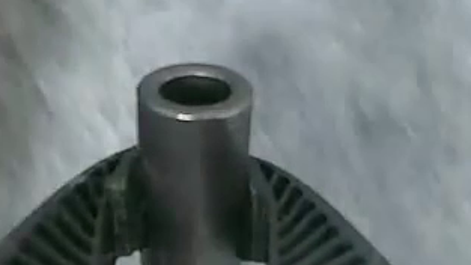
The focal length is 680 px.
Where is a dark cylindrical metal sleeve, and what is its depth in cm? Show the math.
Location: (191, 139)
Edge pixels: (142, 177), (249, 177)
Span in the image = 249 − 142 = 107 px
True span ≈ 1.7 cm
Depth = focal length × true span / span in the image = 680 × 1.7 / 107 = 10.8 cm
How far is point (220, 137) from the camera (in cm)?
10.4
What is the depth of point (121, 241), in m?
0.110
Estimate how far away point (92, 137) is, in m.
0.149
